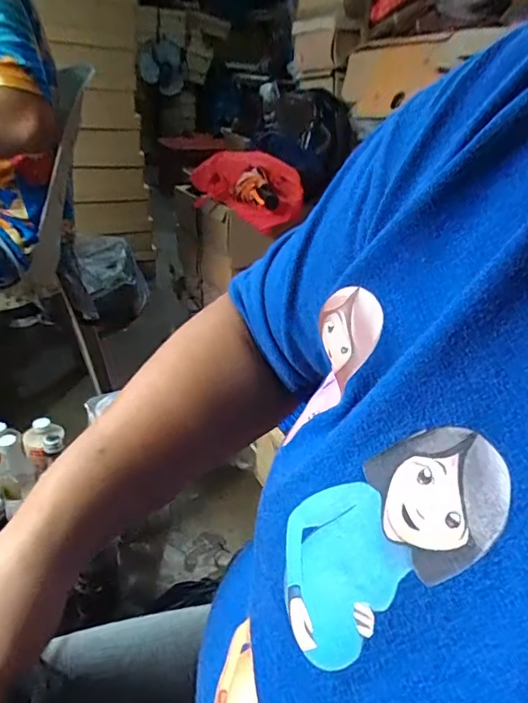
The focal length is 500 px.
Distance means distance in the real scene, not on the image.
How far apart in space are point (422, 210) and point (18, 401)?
4.312 ft

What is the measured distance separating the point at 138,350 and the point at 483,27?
994 mm

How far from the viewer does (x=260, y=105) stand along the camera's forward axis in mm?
2322

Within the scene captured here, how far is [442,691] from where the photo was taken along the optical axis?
13.9cm

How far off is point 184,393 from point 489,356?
0.623ft

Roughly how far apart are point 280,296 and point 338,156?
3.404 ft

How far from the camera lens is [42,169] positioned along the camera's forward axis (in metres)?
0.893

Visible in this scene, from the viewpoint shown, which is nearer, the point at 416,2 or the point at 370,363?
the point at 370,363

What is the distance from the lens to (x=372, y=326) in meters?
0.207

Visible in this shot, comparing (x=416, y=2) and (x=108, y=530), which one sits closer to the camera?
(x=108, y=530)

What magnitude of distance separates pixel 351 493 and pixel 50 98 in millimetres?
881

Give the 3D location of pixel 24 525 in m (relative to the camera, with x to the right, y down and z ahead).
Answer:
(-0.122, 0.089, 0.258)

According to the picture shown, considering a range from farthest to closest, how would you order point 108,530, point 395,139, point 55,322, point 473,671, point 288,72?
1. point 288,72
2. point 55,322
3. point 108,530
4. point 395,139
5. point 473,671

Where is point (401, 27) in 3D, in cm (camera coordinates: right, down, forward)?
(28.7, -67.7, 105.6)

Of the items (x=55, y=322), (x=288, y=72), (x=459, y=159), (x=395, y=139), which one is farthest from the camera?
(x=288, y=72)

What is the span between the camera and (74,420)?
124.8 centimetres

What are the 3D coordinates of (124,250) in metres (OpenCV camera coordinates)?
(-0.460, -0.333, 1.672)

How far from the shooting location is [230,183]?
42.65 inches

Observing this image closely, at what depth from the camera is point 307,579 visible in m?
0.175

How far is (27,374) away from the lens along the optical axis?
4.338 ft

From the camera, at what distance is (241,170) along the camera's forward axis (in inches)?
42.60

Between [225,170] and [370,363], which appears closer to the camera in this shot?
[370,363]

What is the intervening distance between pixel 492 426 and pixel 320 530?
2.66 inches
